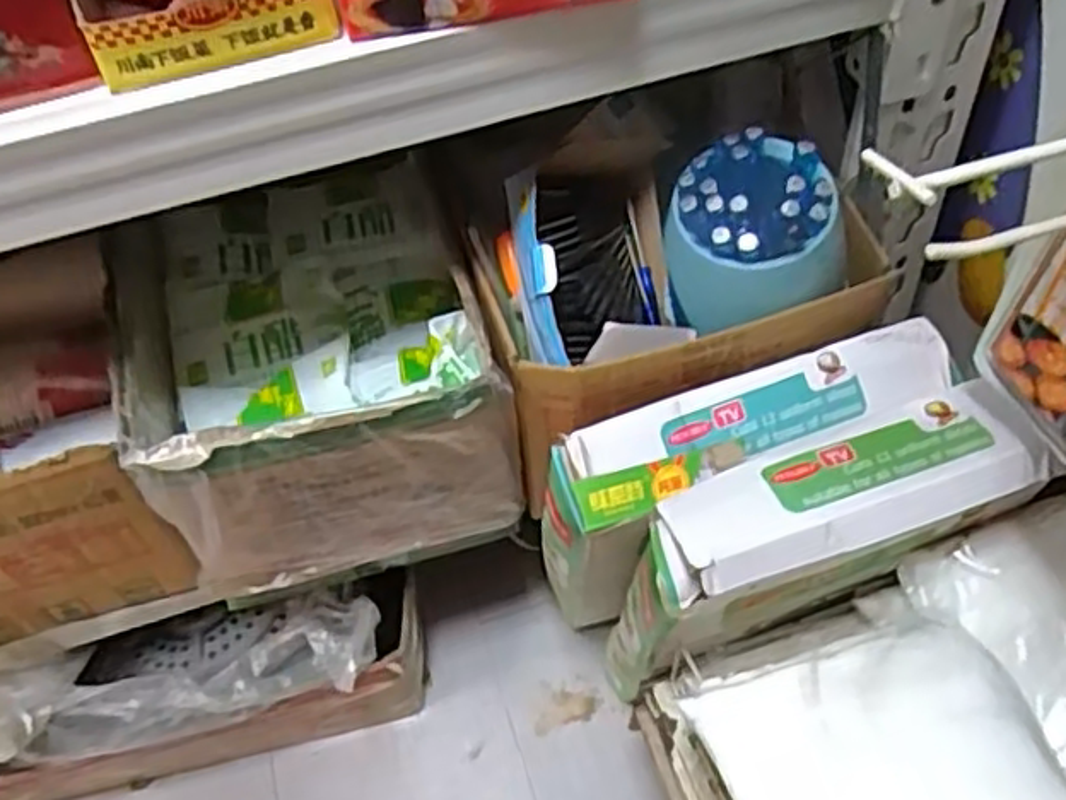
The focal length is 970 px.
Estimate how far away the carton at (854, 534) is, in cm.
60.5
